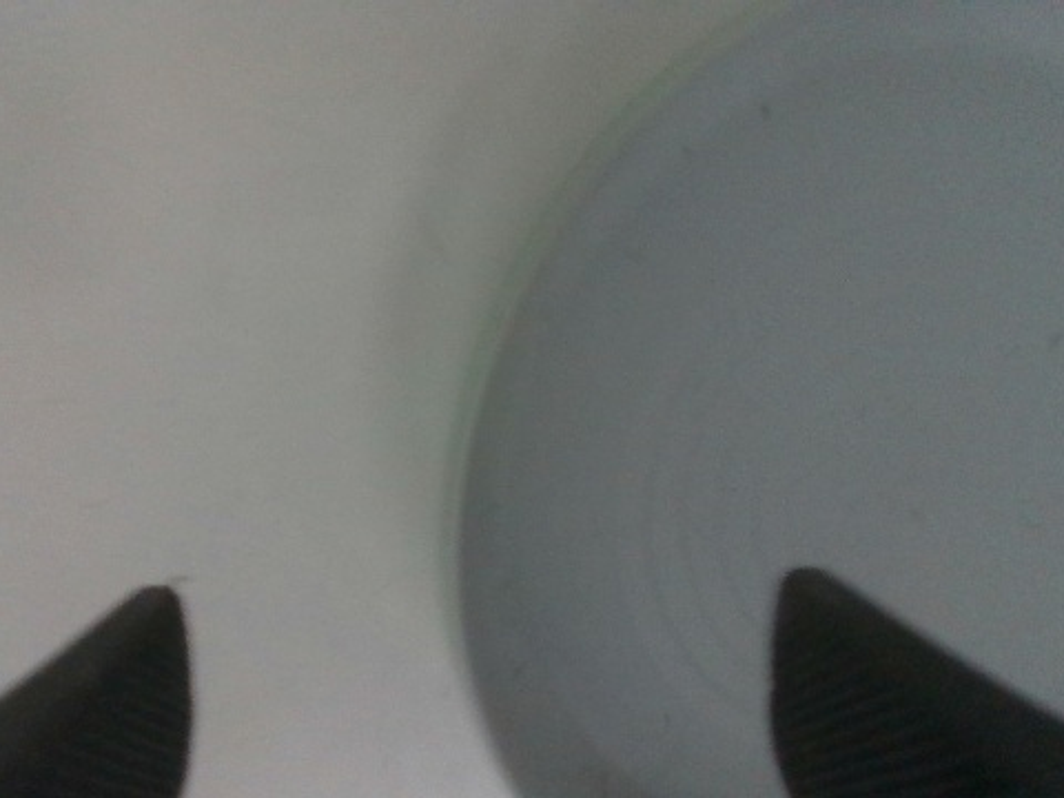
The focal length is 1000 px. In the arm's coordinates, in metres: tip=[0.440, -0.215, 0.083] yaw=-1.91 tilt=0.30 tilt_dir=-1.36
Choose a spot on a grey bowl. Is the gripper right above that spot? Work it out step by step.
Grey bowl: pixel (799, 400)
Spot straight below the gripper: (386, 498)
Offset right in the image ≈ 0.077 m
Offset up in the image ≈ 0.010 m
Image right, in the arm's axes = (cos(yaw), sin(yaw)) = (cos(-1.91), sin(-1.91)) = (-0.333, -0.943)
Image up, in the arm's axes = (-sin(yaw), cos(yaw)) = (0.943, -0.333)
Move = offset right × image right + offset up × image up = 0.077 × (-0.333, -0.943) + 0.010 × (0.943, -0.333) = (-0.016, -0.076) m
New position = tip + move = (0.440, -0.215) + (-0.016, -0.076) = (0.424, -0.291) m
Length of the move = √((-0.016)² + (-0.076)²) = 0.078 m
Lined up (within 0.02 m)? 0.078 ≥ 0.02, so no
